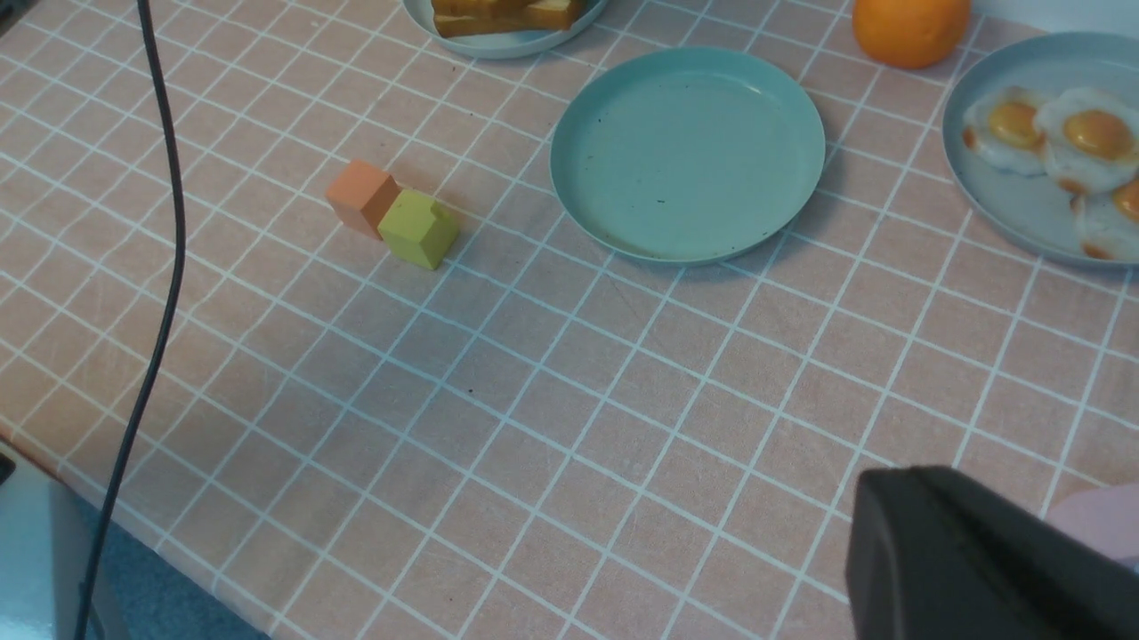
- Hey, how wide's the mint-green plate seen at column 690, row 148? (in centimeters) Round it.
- 19 centimeters
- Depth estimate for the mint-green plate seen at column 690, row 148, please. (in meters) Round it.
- 0.58 meters
